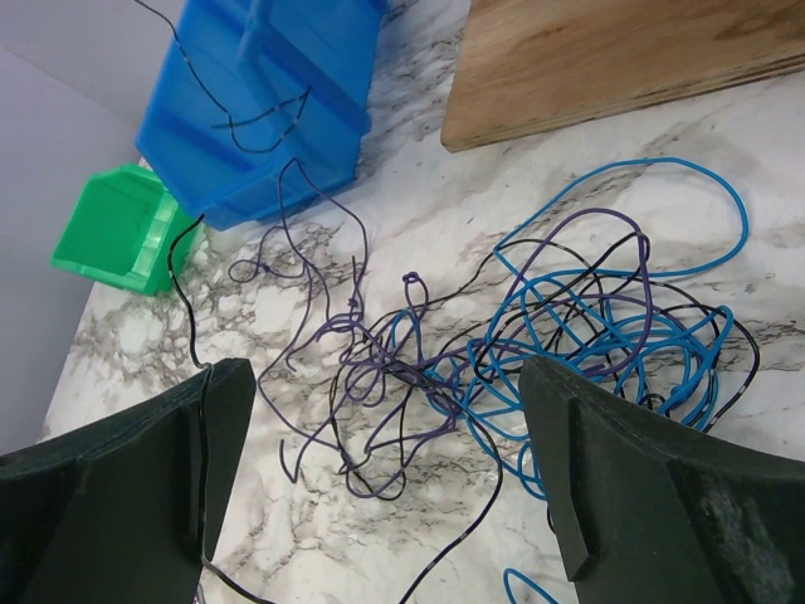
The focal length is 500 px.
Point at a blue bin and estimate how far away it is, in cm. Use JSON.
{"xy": [258, 53], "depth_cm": 30.6}
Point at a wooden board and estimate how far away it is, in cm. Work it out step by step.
Location: (544, 63)
Opposite edges: (455, 75), (770, 75)
Size in pixels = 770 − 455 = 315 px
Real size ≈ 17.3 cm
Distance = focal length × real size / size in pixels = 500 × 17.3 / 315 = 27.5 cm
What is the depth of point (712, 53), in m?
0.217
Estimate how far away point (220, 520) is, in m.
0.122
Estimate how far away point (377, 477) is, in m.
0.270
